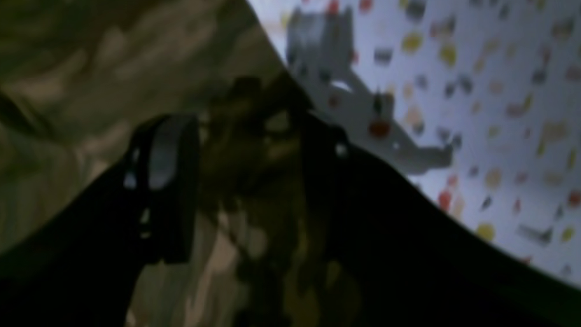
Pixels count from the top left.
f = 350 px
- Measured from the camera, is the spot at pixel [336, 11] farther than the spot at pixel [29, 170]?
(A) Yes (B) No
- A
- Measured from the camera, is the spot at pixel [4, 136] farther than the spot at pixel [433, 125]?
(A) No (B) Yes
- A
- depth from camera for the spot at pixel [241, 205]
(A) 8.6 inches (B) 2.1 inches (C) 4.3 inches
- A
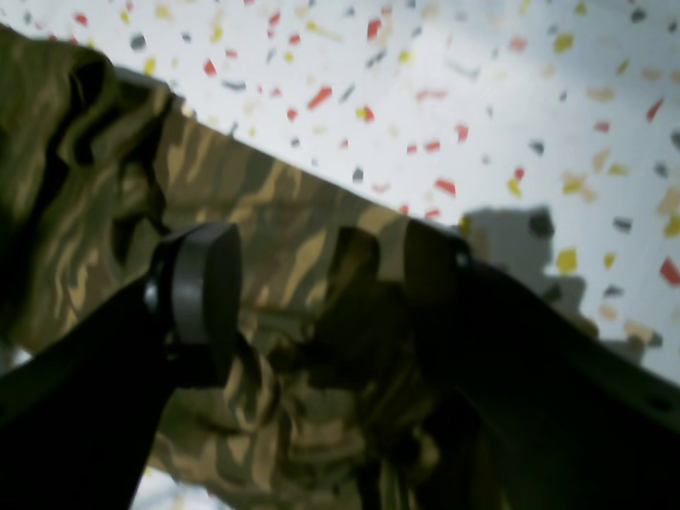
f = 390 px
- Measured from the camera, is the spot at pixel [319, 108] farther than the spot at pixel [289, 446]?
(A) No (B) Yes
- B
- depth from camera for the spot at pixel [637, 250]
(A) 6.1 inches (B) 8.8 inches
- B
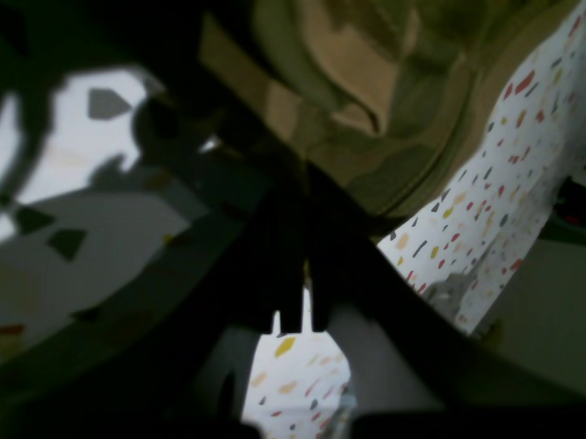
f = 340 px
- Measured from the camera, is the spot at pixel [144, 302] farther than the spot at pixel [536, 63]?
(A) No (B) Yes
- A
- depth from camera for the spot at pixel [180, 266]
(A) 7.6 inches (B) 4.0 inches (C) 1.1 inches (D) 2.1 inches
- B
